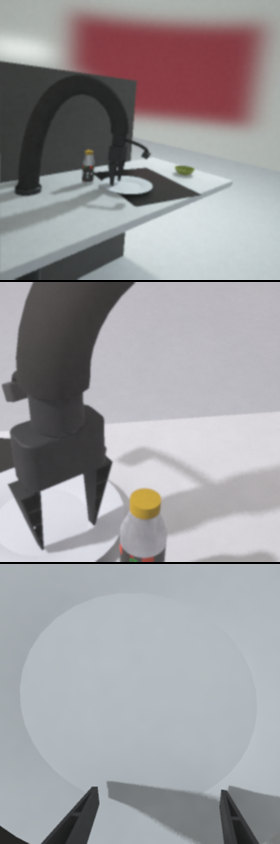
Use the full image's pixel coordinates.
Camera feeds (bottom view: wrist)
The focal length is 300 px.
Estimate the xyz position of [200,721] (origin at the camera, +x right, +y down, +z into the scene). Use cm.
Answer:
(3.1, 0.9, 14.8)

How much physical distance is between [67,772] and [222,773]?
8.6 centimetres

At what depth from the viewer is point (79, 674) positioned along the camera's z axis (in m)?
0.146

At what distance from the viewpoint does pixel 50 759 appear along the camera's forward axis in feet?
0.555

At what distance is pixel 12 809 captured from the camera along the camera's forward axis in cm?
17.7

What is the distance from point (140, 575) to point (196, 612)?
28 mm

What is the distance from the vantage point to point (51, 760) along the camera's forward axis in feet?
0.556

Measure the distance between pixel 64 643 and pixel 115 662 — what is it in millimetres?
24

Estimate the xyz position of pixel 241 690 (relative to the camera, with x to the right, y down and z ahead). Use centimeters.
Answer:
(4.9, -0.7, 13.8)

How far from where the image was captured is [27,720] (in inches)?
6.32

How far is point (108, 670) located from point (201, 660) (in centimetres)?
4.4

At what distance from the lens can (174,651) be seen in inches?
5.31

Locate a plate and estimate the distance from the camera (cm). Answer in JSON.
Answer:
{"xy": [142, 693], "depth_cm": 14.6}

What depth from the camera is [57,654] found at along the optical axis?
14.3 cm

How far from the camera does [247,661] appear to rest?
0.432 feet
